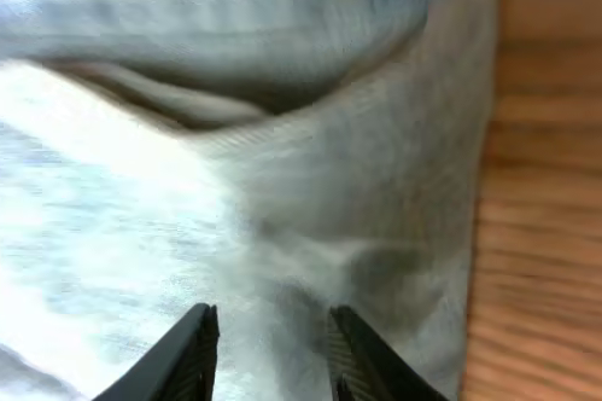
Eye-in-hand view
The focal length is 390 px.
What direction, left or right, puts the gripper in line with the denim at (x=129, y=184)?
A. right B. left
B. left
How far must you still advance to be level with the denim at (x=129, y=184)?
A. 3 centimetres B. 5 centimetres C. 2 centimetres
B. 5 centimetres
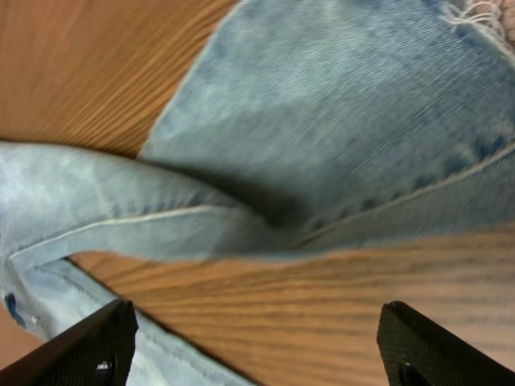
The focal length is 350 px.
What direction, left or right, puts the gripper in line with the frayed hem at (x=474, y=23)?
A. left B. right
B. right
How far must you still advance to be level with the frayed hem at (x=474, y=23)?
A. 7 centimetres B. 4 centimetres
B. 4 centimetres
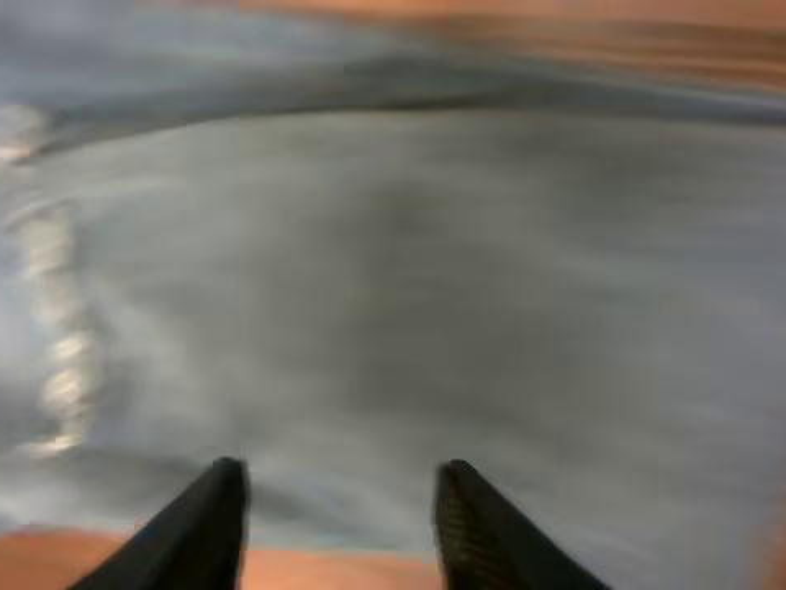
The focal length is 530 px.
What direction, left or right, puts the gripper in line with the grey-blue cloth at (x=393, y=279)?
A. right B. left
A. right
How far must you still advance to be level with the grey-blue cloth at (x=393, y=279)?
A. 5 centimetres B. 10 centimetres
B. 10 centimetres
